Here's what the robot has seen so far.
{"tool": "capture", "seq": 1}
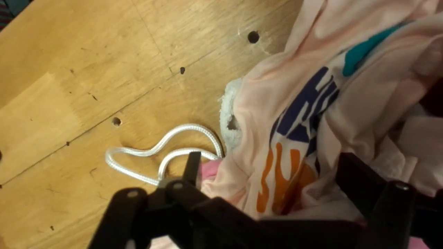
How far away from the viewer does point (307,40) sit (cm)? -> 18.7 centimetres.
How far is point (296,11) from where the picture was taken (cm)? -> 20.2 centimetres.
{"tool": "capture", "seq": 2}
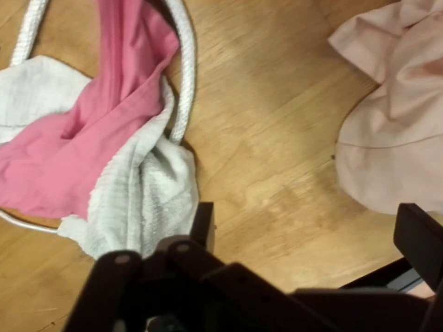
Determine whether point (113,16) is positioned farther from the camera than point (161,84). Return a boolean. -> False
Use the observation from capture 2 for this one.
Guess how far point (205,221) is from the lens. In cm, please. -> 13.6 centimetres.
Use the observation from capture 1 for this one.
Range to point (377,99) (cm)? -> 16.3 centimetres.
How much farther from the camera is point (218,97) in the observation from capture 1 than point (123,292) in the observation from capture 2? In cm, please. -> 13.6 centimetres.
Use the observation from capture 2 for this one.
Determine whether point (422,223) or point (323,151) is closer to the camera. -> Point (422,223).
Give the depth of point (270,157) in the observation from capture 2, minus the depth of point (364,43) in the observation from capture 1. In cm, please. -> 19.2 centimetres.
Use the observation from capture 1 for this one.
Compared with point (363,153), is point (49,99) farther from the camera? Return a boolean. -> True
